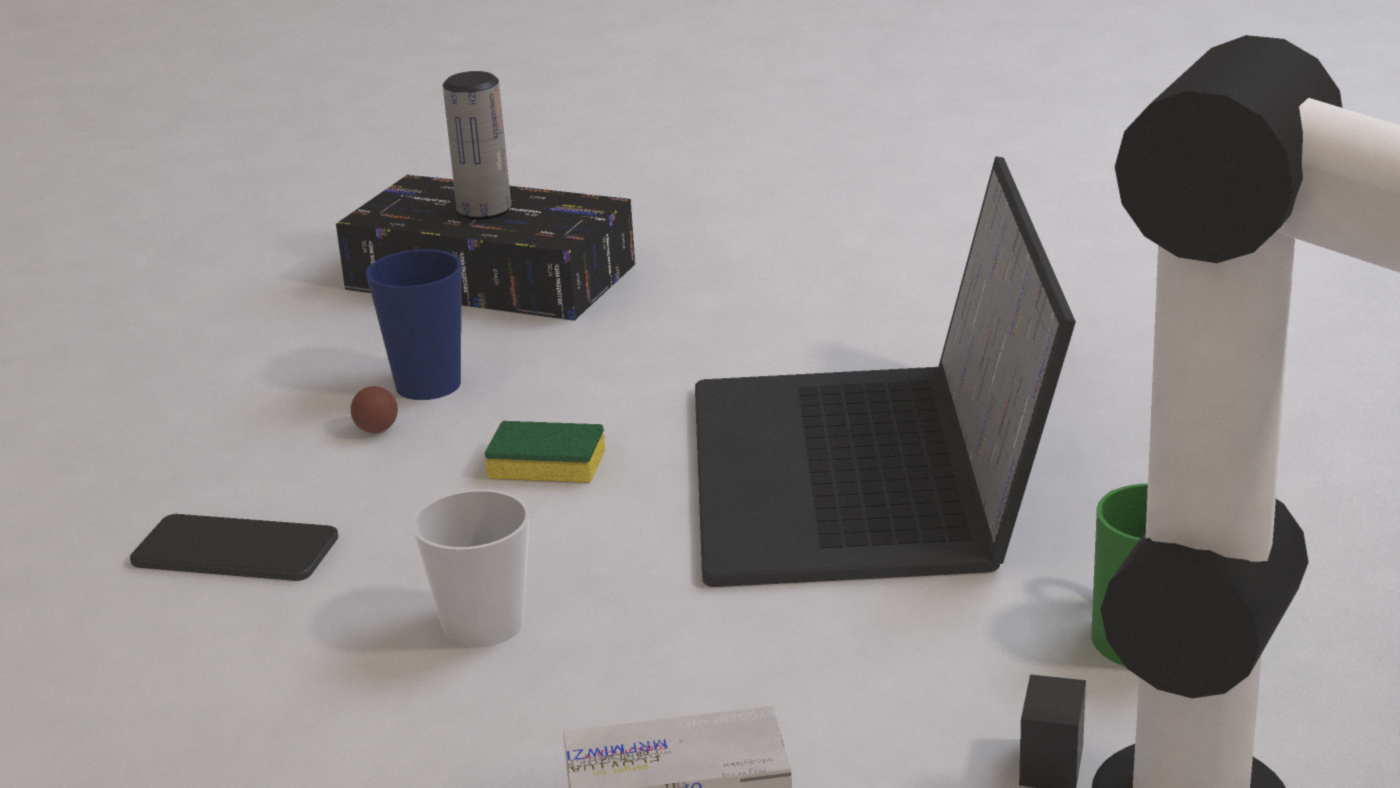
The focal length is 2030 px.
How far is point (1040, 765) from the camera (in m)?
1.247
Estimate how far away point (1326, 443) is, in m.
1.624
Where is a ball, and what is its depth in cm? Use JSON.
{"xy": [374, 409], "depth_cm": 169.9}
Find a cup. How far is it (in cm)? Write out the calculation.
Pixel: (420, 320)
Endpoints: (414, 250), (414, 399)
Span in pixels = 399 − 250 = 149 px
Physical span ≈ 13.2 cm
Distance from the camera = focal length × physical span ÷ span in pixels = 2030 × 13.2 ÷ 149 = 179.8 cm
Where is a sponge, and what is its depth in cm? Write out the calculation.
Pixel: (545, 451)
Endpoints: (486, 449), (603, 453)
Span in pixels = √((603 − 486)² + (453 − 449)²) = 117 px
Physical span ≈ 9.4 cm
Distance from the camera = focal length × physical span ÷ span in pixels = 2030 × 9.4 ÷ 117 = 163.1 cm
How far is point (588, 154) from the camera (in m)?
2.307
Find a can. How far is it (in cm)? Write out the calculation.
Pixel: (477, 144)
Endpoints: (469, 71), (484, 219)
Span in pixels = √((484 − 469)² + (219 − 71)²) = 149 px
Physical span ≈ 14.1 cm
Distance from the camera = focal length × physical span ÷ span in pixels = 2030 × 14.1 ÷ 149 = 192.1 cm
